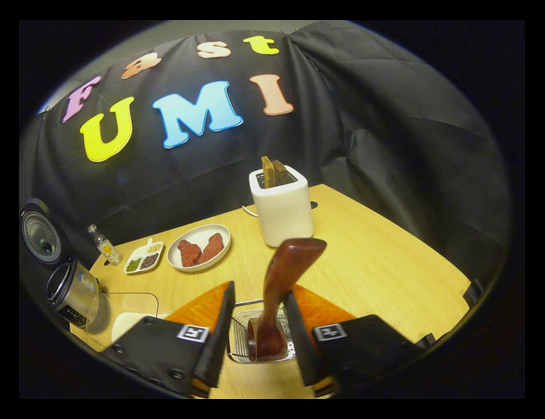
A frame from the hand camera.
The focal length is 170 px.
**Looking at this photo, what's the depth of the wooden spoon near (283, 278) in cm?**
10.5cm

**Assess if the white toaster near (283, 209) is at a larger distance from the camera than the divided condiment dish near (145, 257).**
no

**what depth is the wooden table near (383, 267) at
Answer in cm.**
26.1cm

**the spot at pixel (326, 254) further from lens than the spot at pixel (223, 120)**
no

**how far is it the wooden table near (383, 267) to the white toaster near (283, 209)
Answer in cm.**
25.1cm

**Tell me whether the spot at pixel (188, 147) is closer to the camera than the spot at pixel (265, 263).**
no

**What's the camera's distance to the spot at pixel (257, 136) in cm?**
74.3cm

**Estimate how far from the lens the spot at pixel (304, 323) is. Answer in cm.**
7.9cm

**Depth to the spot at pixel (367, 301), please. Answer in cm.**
20.8cm

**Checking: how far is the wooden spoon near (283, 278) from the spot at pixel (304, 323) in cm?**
3.8cm

